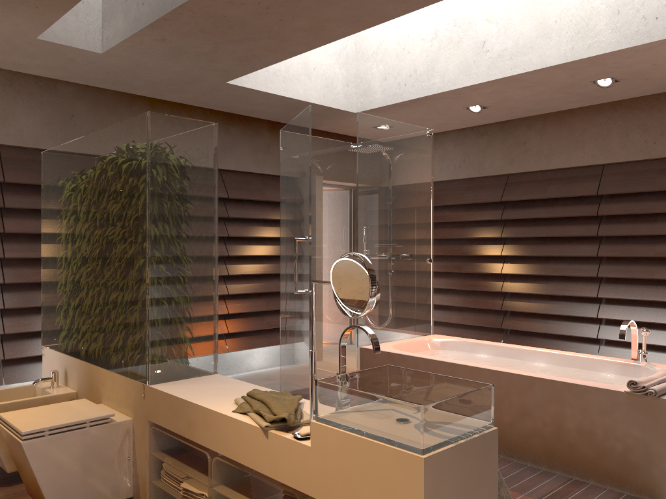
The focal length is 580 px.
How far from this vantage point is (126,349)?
2677 millimetres

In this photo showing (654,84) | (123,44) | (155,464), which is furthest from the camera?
(654,84)

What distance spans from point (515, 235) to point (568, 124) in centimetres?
119

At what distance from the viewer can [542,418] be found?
10.4 feet

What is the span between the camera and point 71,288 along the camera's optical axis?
3.19 metres

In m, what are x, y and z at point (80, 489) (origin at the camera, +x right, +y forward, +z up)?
(-1.08, 2.47, -1.03)

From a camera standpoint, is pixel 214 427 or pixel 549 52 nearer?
pixel 214 427

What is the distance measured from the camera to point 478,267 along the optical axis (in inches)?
246

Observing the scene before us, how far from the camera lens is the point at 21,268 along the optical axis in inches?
174

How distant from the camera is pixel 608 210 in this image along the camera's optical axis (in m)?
5.25

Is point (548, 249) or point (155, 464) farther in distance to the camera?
point (548, 249)

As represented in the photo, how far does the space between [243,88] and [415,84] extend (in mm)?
1468

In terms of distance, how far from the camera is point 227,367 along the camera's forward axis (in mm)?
5843

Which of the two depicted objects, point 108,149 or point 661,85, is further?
point 661,85

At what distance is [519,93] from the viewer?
4.78m

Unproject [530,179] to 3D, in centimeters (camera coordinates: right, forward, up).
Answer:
(202, 591, 72)

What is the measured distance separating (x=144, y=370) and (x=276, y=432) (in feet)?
3.07

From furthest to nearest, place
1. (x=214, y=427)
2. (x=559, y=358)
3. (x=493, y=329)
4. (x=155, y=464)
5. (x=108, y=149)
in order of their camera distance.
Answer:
(x=493, y=329)
(x=559, y=358)
(x=108, y=149)
(x=155, y=464)
(x=214, y=427)

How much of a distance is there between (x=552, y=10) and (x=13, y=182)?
413 cm

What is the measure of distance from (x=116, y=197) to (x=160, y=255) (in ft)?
1.44

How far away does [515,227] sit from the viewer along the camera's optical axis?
5.95 m

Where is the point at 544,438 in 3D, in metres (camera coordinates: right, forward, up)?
(1.15, 3.15, -1.04)

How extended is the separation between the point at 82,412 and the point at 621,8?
12.9ft
